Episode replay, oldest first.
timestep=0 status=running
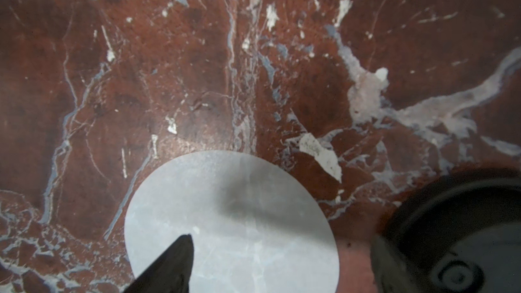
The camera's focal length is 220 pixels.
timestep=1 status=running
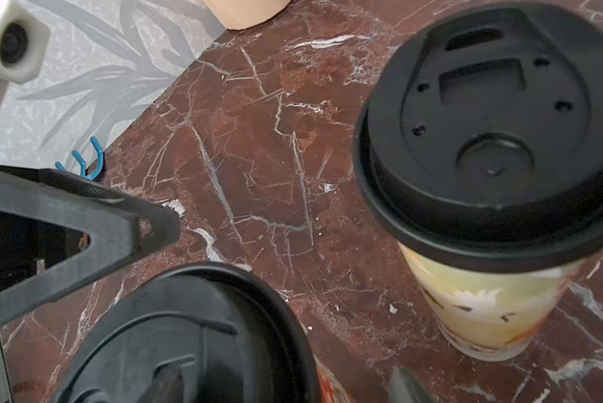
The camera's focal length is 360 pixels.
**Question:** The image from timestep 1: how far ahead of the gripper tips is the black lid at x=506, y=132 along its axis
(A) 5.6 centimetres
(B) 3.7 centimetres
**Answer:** (B) 3.7 centimetres

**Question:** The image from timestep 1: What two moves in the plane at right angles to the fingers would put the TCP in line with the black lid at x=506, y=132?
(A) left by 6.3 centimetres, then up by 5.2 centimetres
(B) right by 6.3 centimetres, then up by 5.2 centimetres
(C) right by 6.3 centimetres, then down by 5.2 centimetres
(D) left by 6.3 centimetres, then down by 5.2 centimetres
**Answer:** (B) right by 6.3 centimetres, then up by 5.2 centimetres

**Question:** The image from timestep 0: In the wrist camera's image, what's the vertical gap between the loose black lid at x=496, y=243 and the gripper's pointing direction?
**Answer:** up by 1.3 centimetres

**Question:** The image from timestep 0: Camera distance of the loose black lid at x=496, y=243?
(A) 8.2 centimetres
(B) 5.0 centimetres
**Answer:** (A) 8.2 centimetres

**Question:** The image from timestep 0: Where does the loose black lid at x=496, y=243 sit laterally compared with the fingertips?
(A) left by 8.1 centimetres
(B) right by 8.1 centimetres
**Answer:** (B) right by 8.1 centimetres

